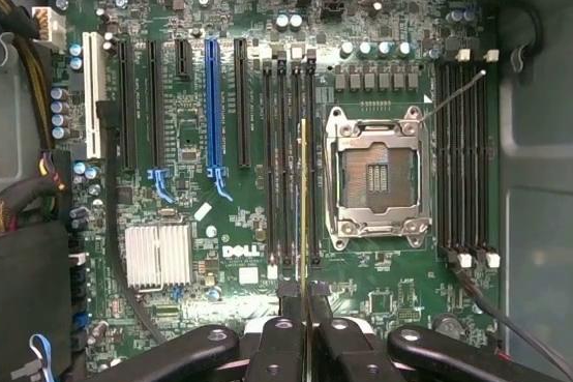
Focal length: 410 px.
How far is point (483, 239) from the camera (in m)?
0.296
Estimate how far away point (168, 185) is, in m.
0.293
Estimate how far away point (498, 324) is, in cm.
30.5
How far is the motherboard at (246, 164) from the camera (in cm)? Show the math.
True size: about 30.6 cm
Endpoints: (75, 176), (497, 148)
Size in pixels = sqrt((497 - 75)^2 + (176 - 148)^2) = 423 px
Depth = focal length * true size / size in pixels = 410 * 30.6 / 423 = 29.7 cm
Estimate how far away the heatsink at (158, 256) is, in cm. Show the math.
True size: about 4.6 cm
Endpoints: (125, 258), (190, 256)
Size in pixels = sqrt((190 - 125)^2 + (258 - 256)^2) = 65 px
Depth = focal length * true size / size in pixels = 410 * 4.6 / 65 = 29.0 cm
